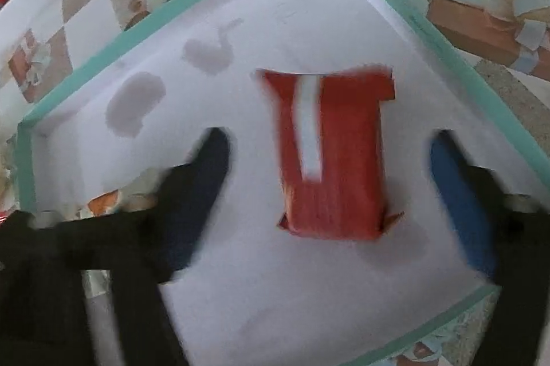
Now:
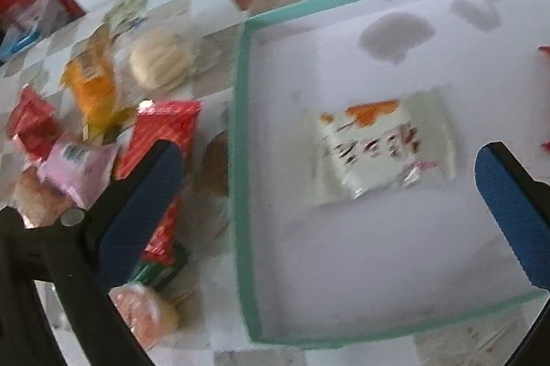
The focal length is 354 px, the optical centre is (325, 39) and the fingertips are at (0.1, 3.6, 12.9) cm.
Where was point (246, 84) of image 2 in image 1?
[30, 186]
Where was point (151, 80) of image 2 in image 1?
out of view
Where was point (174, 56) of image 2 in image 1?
out of view
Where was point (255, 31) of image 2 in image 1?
[31, 129]
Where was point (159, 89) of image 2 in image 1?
out of view
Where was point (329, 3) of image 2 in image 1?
[75, 84]
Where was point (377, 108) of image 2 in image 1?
[105, 200]
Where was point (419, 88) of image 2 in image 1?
[151, 163]
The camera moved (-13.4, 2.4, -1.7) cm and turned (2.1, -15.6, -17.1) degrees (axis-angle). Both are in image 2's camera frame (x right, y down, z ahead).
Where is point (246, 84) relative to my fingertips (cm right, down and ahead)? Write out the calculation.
Same point in image 1: (30, 186)
Lens distortion: too large to triangulate
Depth by eye ≈ 25.5 cm
Right of the camera ≈ -5.9 cm
Down from the camera ≈ 3.3 cm
Offset = (right, down, depth) − fingertips = (-5.9, 3.3, 25.5) − (0.1, 3.6, 12.9) = (-6.0, -0.3, 12.6) cm
Is that point where the fingertips would close? no
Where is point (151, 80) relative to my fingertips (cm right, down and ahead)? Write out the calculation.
Same point in image 1: out of view, so can't triangulate
Depth by eye ≈ 26.6 cm
Right of the camera ≈ -14.4 cm
Down from the camera ≈ 3.4 cm
Offset = (right, down, depth) − fingertips = (-14.4, 3.4, 26.6) − (0.1, 3.6, 12.9) = (-14.5, -0.2, 13.7) cm
Is that point where the fingertips would close? no
